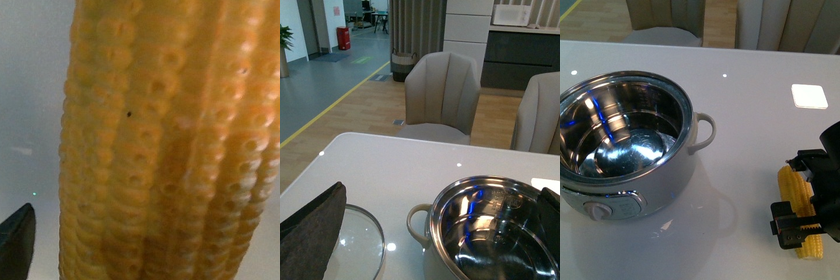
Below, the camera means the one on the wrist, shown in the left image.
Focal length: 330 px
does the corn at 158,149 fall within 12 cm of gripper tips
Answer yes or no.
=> Yes.
